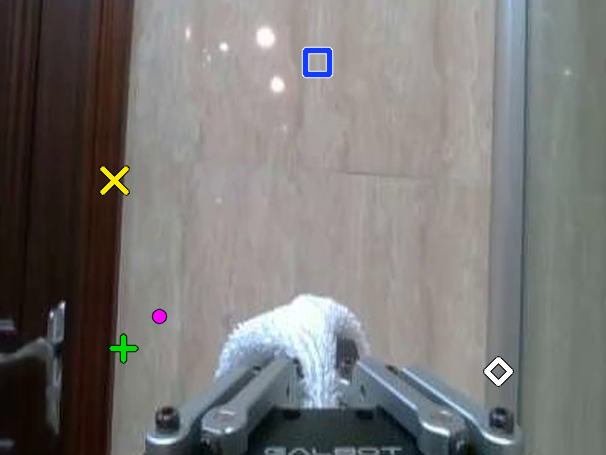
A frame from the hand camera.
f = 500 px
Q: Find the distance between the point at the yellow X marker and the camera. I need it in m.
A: 0.665 metres
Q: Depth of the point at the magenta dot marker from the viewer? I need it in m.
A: 0.682 metres
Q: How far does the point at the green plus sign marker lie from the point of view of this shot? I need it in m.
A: 0.682 metres
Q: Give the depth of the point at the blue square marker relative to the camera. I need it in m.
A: 0.683 metres
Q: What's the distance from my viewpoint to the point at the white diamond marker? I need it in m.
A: 0.651 metres
